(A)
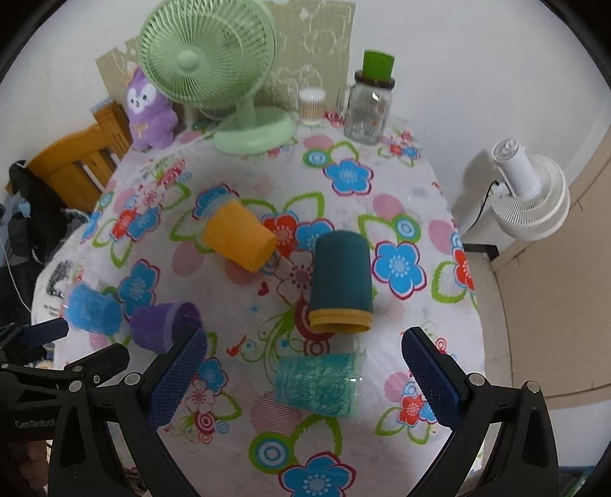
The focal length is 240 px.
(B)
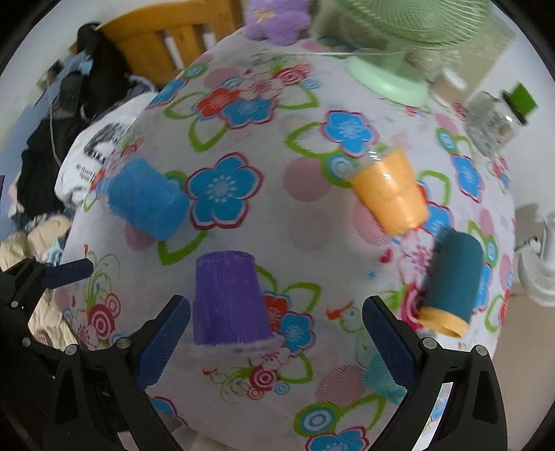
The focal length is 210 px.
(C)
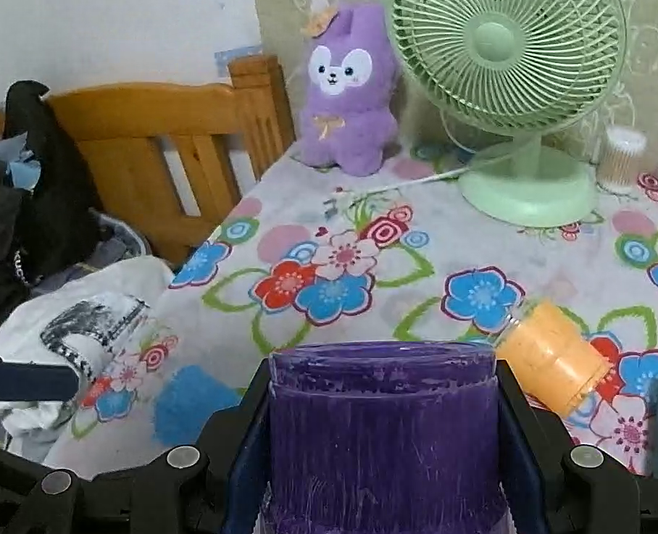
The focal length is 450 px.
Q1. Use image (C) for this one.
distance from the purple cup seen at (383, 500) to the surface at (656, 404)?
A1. 11.9 inches or so.

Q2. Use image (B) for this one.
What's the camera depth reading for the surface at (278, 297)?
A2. Looks like 7.9 inches.

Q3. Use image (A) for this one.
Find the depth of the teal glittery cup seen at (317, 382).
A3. 7.2 inches, roughly.

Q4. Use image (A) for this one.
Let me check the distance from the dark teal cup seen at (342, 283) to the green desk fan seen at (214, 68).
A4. It comes to 12.2 inches.

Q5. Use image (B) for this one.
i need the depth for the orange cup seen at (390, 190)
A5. 6.6 inches.

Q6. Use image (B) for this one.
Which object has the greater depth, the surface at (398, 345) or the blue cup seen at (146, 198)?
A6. The more distant is the blue cup seen at (146, 198).

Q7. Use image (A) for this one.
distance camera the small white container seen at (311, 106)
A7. The small white container seen at (311, 106) sits about 15.6 inches away.

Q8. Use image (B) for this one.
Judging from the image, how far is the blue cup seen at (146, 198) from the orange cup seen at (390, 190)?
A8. About 8.6 inches, straight-line.

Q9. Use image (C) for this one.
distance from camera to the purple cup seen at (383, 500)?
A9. It's roughly 2.8 inches from the lens.

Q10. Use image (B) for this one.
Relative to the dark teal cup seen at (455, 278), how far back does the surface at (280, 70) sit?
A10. Roughly 4.5 inches farther from the camera.

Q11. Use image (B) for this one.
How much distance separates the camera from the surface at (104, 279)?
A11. Estimated at 8.1 inches.

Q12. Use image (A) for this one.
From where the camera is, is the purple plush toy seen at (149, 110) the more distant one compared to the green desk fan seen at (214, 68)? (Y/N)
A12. Y

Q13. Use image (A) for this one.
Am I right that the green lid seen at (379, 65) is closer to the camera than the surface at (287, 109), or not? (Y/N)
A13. Y

